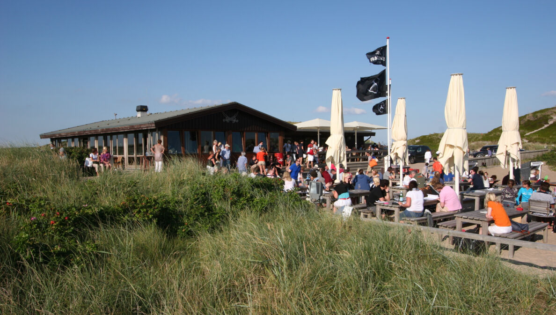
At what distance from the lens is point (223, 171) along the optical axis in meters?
9.80

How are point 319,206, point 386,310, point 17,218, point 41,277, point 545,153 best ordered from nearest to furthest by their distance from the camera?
point 386,310
point 41,277
point 17,218
point 319,206
point 545,153

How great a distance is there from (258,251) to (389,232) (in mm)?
1711

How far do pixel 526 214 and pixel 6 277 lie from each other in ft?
29.9

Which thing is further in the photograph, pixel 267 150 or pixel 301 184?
pixel 267 150

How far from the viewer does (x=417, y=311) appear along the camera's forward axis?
11.7 ft

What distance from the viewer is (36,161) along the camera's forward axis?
8.34m

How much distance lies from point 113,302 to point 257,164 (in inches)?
426

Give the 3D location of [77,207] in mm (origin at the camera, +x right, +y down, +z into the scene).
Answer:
(-3081, 762, 5816)

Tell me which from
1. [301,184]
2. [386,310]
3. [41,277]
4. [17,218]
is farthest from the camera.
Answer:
[301,184]

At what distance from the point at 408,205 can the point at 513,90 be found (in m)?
7.34

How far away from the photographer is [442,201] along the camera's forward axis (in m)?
8.20

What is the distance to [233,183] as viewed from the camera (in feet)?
26.0

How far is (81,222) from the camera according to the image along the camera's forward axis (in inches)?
222

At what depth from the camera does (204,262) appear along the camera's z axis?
5.10 metres

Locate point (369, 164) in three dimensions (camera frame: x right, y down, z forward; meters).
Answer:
(4.19, 0.30, 17.34)

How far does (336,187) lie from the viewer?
324 inches

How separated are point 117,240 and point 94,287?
4.47ft

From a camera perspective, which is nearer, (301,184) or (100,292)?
(100,292)

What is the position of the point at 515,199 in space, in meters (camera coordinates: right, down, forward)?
(6.13, 1.08, 9.75)

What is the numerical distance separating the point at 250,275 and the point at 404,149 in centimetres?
1054

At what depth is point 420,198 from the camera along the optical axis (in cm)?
752
